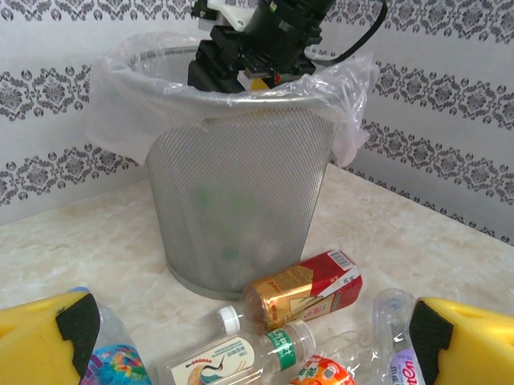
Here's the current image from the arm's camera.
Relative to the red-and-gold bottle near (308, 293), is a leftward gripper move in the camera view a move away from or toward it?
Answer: Away from.
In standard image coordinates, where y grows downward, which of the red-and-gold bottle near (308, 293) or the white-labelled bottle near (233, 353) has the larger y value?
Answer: The white-labelled bottle.
